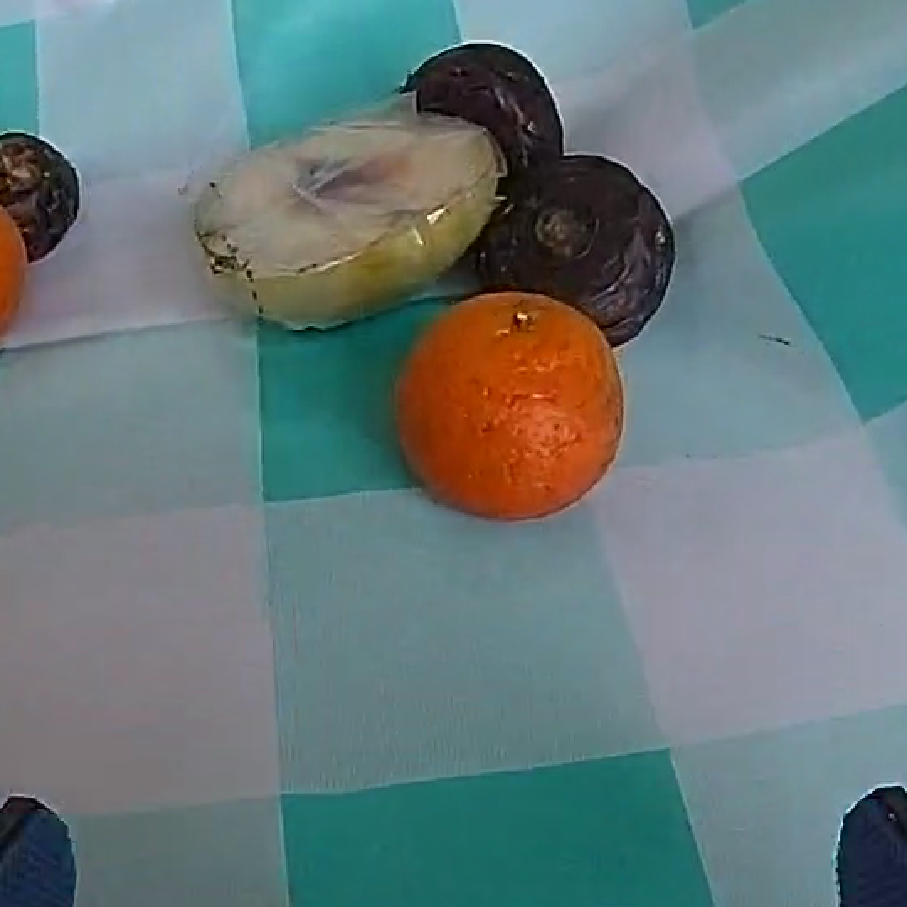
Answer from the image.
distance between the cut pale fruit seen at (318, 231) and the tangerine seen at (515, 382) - 56 mm.
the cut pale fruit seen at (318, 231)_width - 59 mm.
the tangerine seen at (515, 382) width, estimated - 37 mm.
